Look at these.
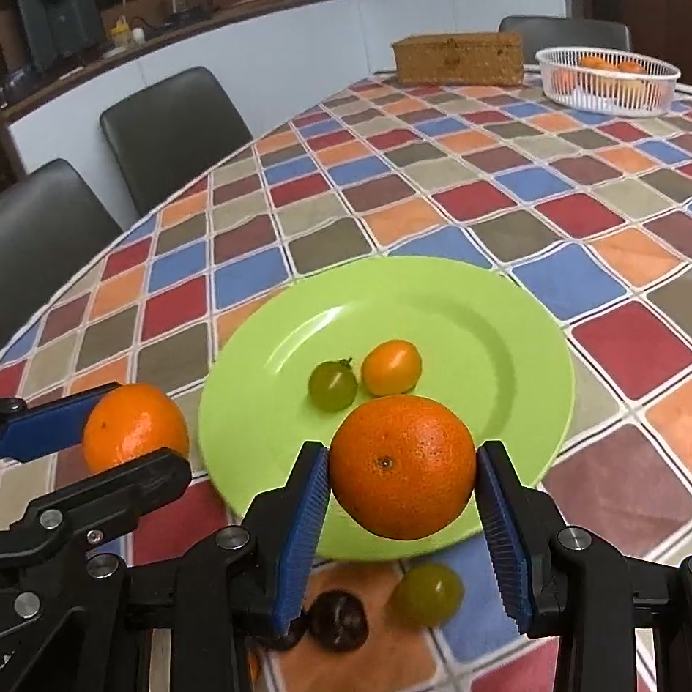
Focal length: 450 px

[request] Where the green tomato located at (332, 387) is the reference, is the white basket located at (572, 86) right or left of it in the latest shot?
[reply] Right
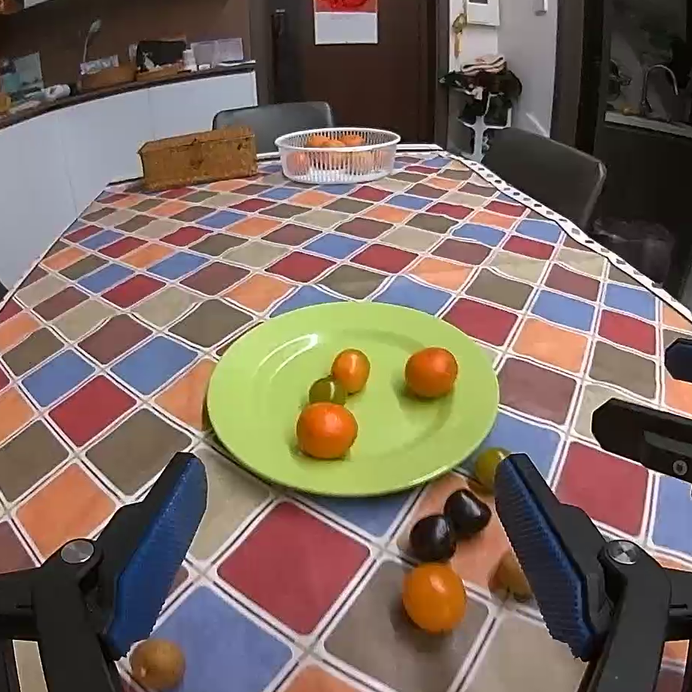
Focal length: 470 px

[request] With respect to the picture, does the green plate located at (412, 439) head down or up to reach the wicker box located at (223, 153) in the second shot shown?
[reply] Up
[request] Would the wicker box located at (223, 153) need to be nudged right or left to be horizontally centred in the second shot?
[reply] Right
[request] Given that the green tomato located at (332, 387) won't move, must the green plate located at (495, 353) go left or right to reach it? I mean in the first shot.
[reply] Left
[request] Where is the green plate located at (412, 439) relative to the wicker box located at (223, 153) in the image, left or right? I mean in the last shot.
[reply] Right
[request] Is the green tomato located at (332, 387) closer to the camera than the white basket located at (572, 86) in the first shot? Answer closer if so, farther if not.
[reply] Closer
